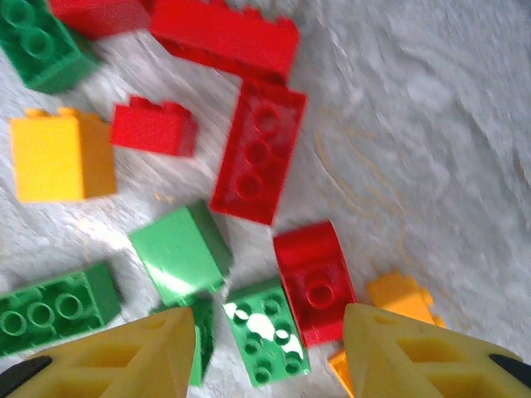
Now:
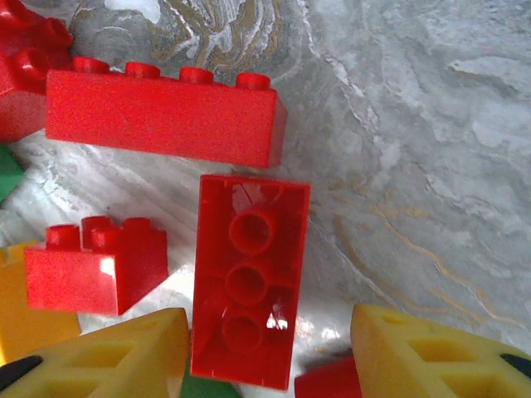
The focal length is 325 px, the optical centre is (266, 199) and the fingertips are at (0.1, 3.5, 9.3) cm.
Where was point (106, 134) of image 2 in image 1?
[191, 38]
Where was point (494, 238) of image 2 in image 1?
[409, 158]
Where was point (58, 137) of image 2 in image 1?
[158, 34]
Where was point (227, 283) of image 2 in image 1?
[246, 151]
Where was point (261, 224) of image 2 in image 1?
[273, 118]
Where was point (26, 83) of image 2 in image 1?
out of view
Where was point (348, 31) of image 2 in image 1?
[343, 12]
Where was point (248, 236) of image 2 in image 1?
[264, 124]
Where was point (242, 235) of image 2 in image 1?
[260, 122]
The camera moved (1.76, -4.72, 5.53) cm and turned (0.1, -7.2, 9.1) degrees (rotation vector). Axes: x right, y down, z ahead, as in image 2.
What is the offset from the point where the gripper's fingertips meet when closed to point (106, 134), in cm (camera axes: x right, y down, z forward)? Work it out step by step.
In image 1: (191, 38)
Lens distortion: small
Corrected for the turn = (191, 38) rotated by (-0.1, 7.2, -9.1) degrees = (209, 53)
Parallax in x = 209 - 106 = 103 px
Pixels from centre = 209 - 266 = -57 px
Depth = (focal length * move right - pixels from centre * move ahead) / parallax = (325 * 1.76 - (-57) * 5.53) / 103 = (572 - (-315.21)) / 103 = 887.21 / 103 = 8.6 cm
Right of the camera = (x - centre x) * depth / focal length = (106 - 266) * 8.6 / 325 = -4.2 cm
Down from the camera = (y - centre y) * depth / focal length = (134 - 199) * 8.6 / 325 = -1.7 cm
From the fingertips = (right, down, depth) - fingertips = (-4.2, -1.7, 8.6) - (0.1, 3.5, 9.3) = (-4.3, -5.2, -0.7) cm
Would the fingertips close on that exact spot? no
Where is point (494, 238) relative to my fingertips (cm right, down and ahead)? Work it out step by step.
In image 1: (409, 158)
Lens distortion: small
Corrected for the turn = (409, 158) rotated by (-0.1, 7.2, -9.1) degrees = (452, 129)
Parallax in y = 129 - 238 = -109 px
Pixels from centre = 129 - 199 = -70 px
Depth = (focal length * move down - pixels from centre * move ahead) / parallax = (325 * (-4.72) - (-70) * 5.53) / (-109) = (-1534 - (-387.1)) / (-109) = -1146.9 / (-109) = 10.5 cm
Right of the camera = (x - centre x) * depth / focal length = (494 - 266) * 10.5 / 325 = 7.4 cm
Down from the camera = (y - centre y) * depth / focal length = (238 - 199) * 10.5 / 325 = 1.3 cm
From the fingertips = (right, down, depth) - fingertips = (7.4, 1.3, 10.5) - (0.1, 3.5, 9.3) = (7.3, -2.2, 1.2) cm
Would the fingertips close on that exact spot? no
